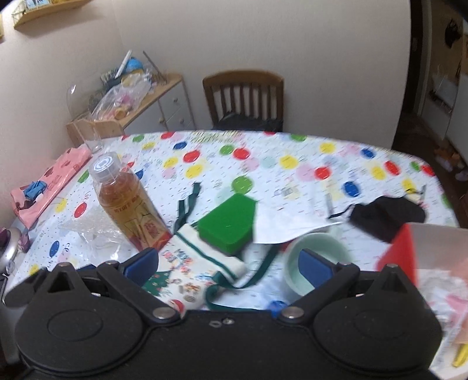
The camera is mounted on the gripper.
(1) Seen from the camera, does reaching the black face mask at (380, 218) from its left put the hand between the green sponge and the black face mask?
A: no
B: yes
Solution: B
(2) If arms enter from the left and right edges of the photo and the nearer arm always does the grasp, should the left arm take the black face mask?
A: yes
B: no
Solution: B
